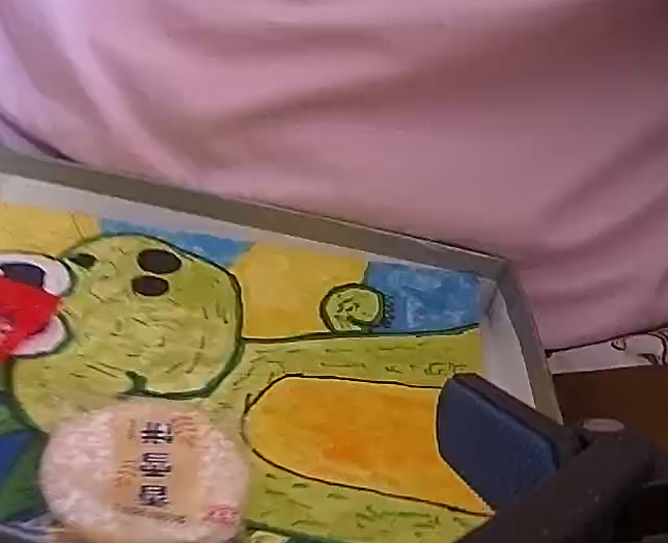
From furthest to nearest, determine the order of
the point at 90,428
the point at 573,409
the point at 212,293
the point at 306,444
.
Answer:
1. the point at 212,293
2. the point at 573,409
3. the point at 306,444
4. the point at 90,428

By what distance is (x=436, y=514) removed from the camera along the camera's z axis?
29.2cm

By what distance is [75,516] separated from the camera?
0.764ft

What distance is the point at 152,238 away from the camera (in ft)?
1.375

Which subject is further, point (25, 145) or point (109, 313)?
point (25, 145)

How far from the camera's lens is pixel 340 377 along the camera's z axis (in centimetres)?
35.8

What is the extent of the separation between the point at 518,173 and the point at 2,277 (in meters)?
0.276

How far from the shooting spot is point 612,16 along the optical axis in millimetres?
393

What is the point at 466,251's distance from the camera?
422 mm

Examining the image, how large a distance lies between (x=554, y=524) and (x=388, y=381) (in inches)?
11.45

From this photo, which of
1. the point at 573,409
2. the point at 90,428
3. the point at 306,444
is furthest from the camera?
the point at 573,409

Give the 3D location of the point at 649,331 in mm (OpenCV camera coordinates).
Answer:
(178, 36, 406)

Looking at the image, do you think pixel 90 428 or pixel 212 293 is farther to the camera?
pixel 212 293

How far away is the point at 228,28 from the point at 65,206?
0.454 ft

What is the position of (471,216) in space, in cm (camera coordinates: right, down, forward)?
(7.6, -2.9, 41.8)

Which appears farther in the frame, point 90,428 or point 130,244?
point 130,244

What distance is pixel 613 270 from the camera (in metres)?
0.414

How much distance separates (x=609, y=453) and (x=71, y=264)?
0.346 metres

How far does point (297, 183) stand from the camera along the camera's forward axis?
420 millimetres

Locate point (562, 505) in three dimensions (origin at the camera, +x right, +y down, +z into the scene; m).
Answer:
(0.025, 0.024, 0.076)

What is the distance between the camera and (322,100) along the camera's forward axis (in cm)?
40.6

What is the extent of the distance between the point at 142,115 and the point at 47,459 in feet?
0.724

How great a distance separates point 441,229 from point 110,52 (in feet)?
0.684
